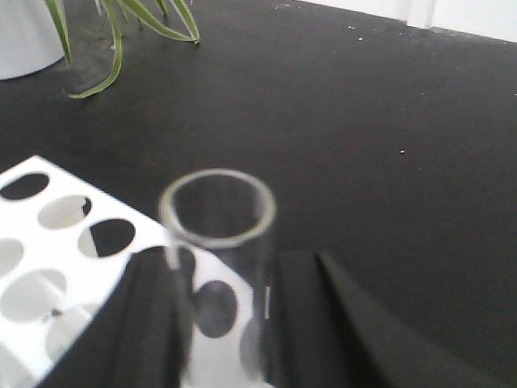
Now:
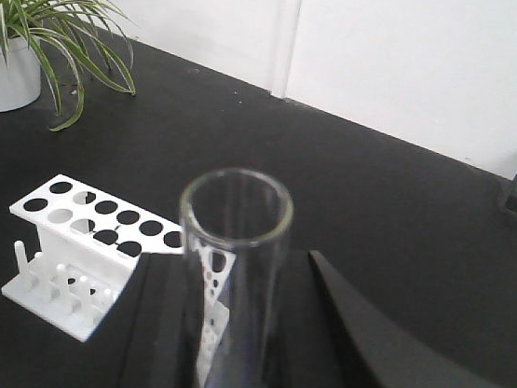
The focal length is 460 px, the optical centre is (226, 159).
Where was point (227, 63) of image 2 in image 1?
out of view
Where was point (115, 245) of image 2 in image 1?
hidden
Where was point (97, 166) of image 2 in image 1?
[137, 148]
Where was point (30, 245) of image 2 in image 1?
hidden
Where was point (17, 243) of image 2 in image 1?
out of view
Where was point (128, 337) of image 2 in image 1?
on the gripper
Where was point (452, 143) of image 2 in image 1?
out of view
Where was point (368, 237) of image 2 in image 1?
out of view
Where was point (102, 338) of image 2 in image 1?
on the gripper
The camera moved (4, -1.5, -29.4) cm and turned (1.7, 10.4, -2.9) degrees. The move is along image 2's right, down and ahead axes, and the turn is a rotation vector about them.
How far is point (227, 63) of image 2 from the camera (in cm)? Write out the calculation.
In image 1: out of view, so can't triangulate
Depth by eye ≈ 98.9 cm
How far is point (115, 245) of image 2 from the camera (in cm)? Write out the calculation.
In image 1: hidden, so can't triangulate
Depth by eye ≈ 43.1 cm
